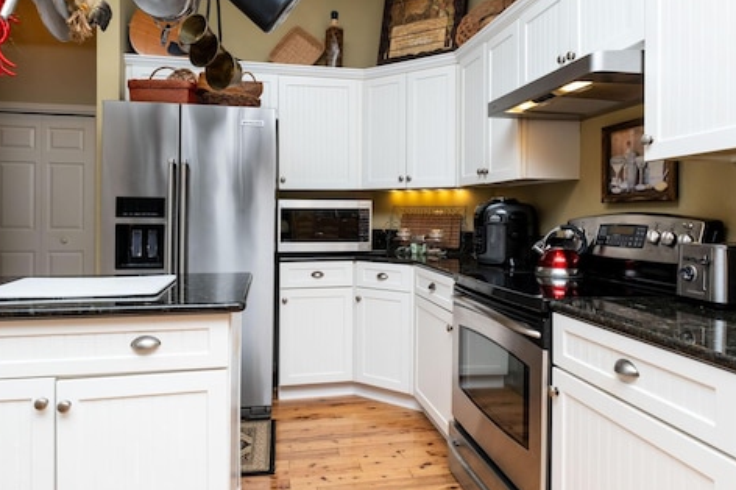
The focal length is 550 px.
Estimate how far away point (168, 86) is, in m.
2.996
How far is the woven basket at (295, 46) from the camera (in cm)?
386.3
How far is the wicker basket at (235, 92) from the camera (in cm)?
309.8
